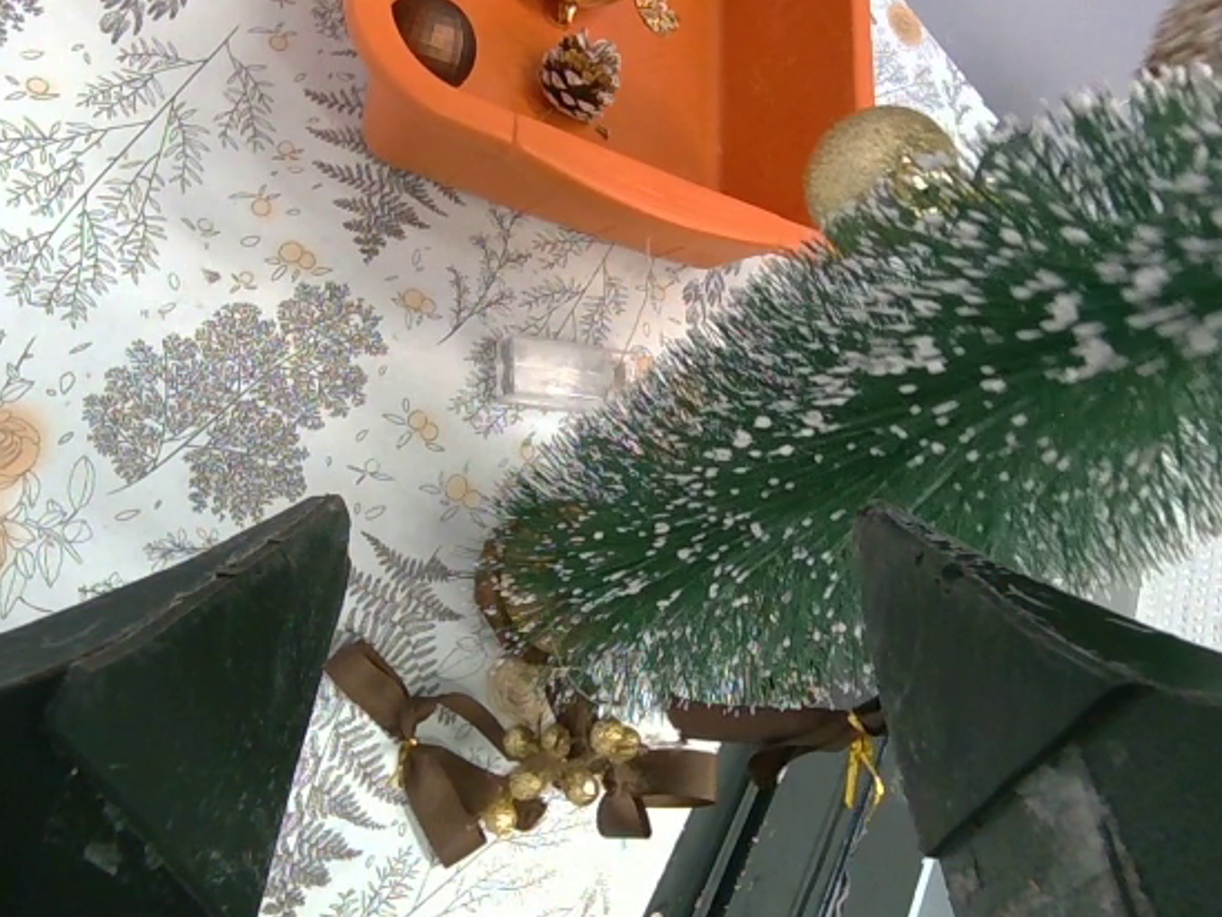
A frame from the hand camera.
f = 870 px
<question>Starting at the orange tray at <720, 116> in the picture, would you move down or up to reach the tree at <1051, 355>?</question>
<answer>down</answer>
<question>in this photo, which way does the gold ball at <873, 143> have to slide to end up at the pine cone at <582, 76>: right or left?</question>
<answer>left</answer>
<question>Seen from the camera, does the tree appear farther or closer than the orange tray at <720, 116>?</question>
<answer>closer</answer>
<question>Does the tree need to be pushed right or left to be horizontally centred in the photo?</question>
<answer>left</answer>
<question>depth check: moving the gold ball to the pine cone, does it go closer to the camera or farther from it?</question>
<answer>farther</answer>
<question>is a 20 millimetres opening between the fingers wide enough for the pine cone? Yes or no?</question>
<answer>no</answer>
